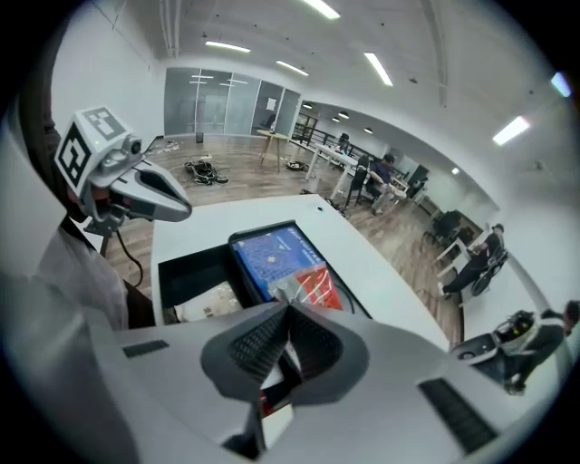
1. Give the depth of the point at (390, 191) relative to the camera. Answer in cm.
206.6cm.
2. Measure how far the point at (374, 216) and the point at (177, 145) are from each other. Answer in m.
5.053m.
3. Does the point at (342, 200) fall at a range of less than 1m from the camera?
No.
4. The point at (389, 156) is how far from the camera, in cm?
213.5cm.
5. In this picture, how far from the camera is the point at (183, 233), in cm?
26.7cm.
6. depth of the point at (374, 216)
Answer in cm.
253.0cm.
